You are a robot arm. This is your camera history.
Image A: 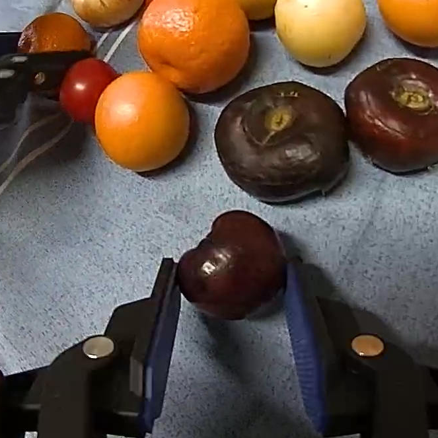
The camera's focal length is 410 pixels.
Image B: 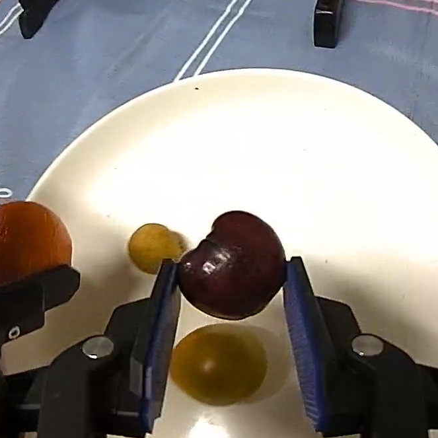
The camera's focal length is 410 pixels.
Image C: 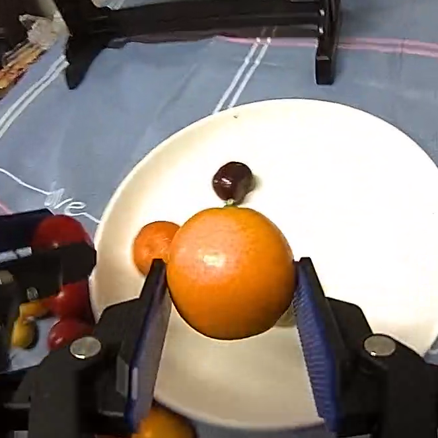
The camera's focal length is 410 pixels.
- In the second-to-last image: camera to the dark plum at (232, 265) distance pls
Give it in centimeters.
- about 10.7 cm
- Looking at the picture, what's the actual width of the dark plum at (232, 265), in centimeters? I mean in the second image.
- about 3.1 cm
